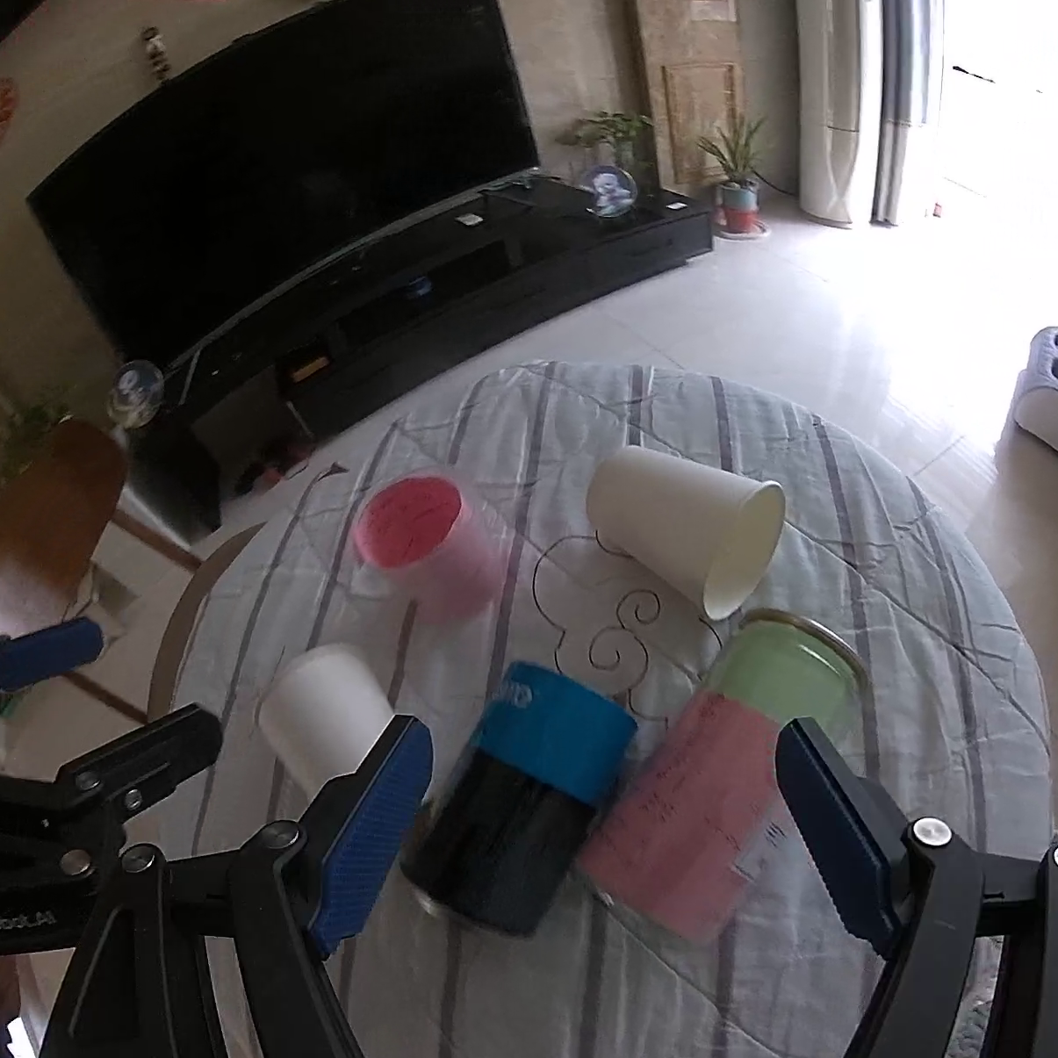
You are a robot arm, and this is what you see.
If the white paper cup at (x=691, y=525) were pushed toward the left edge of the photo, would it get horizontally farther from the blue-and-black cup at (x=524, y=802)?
no
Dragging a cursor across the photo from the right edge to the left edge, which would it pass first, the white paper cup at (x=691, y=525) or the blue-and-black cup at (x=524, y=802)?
the white paper cup
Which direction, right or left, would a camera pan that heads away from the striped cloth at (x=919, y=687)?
left
